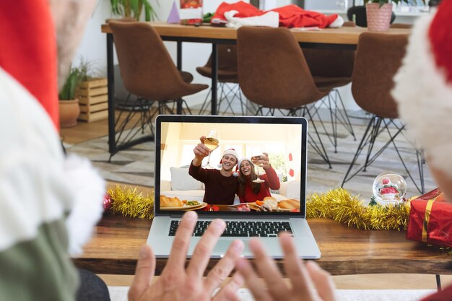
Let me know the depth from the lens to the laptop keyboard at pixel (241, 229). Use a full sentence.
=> Measured from the camera, the laptop keyboard at pixel (241, 229) is 7.0 ft away.
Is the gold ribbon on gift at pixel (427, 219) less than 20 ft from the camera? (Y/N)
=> Y
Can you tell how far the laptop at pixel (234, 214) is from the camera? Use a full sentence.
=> Looking through the camera, the laptop at pixel (234, 214) is about 7.2 ft away.
